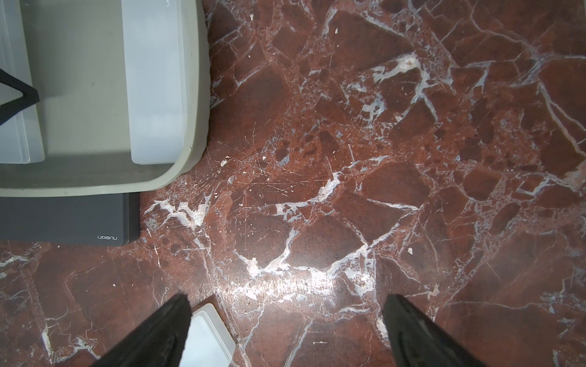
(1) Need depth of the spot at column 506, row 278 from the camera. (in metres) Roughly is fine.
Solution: About 0.23 metres from the camera.
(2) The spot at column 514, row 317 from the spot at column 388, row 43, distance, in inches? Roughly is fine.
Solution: About 13 inches, straight-line.
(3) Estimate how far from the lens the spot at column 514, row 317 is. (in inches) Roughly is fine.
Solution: Roughly 9 inches.
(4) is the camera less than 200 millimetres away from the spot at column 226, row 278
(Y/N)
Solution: N
